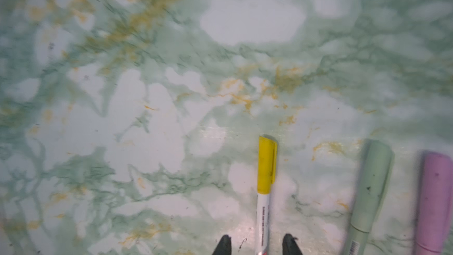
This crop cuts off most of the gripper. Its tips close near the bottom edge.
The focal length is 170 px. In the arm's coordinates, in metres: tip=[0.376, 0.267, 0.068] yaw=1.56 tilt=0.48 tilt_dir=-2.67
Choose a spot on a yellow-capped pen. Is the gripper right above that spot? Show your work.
Yellow-capped pen: pixel (263, 208)
Spot straight below the gripper: (266, 209)
Offset right in the image: about -0.002 m
Offset up in the image: about 0.000 m
Image right, in the arm's axes = (cos(yaw), sin(yaw)) = (cos(1.56), sin(1.56)) = (0.011, 1.000)
Image up, in the arm's axes = (-sin(yaw), cos(yaw)) = (-1.000, 0.011)
Move = offset right * image right + offset up * image up = -0.002 * (0.011, 1.000) + 0.000 * (-1.000, 0.011) = (0.000, -0.002) m
New position = tip + move = (0.376, 0.267) + (0.000, -0.002) = (0.376, 0.265) m
Length of the move = sqrt(0.000^2 + (-0.002)^2) = 0.002 m
Lined up (within 0.02 m)? 0.002 < 0.02, so yes
